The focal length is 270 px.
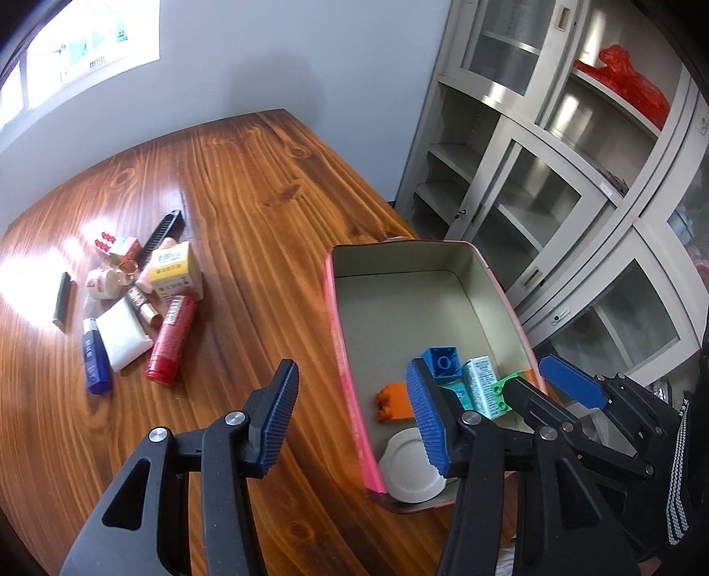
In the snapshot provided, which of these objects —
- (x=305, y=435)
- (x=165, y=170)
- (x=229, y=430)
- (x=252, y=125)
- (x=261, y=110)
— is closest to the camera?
(x=229, y=430)

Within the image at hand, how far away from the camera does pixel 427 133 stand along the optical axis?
3.277ft

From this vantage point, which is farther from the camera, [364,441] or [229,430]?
[364,441]

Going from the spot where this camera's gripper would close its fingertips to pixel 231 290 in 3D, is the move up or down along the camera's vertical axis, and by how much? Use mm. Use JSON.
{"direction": "up", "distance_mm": 41}

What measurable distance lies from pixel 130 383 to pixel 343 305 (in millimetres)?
247

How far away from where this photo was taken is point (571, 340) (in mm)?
827

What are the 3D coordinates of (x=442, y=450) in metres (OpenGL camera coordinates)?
(0.027, -0.045, -0.068)

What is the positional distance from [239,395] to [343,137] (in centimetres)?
95.7

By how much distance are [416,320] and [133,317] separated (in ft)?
1.02

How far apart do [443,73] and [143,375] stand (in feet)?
3.97

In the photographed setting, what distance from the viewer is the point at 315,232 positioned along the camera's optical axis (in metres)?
0.35

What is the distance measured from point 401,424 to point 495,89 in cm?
98.1

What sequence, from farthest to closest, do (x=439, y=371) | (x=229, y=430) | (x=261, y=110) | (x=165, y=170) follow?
(x=261, y=110), (x=165, y=170), (x=439, y=371), (x=229, y=430)

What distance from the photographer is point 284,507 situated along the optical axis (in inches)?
6.74

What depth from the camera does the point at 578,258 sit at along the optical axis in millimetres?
605

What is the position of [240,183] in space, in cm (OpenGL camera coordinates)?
(-18.0, 18.4, -39.2)

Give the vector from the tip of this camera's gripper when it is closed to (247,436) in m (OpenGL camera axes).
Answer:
(-0.032, -0.009, 0.058)

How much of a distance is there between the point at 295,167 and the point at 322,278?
0.822ft

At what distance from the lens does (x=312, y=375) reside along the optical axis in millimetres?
244

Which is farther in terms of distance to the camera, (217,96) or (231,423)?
(217,96)

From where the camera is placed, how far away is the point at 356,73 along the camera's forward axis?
0.68 m

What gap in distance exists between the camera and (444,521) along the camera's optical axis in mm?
176

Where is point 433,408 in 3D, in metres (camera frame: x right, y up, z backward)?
(0.028, -0.038, -0.083)

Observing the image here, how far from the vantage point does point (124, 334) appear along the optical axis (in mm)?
209

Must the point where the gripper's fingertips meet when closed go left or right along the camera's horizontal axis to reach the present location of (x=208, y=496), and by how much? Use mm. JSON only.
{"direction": "left", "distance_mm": 33}

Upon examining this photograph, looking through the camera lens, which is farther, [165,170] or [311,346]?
[165,170]

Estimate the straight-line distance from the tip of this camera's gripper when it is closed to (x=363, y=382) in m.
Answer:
0.12
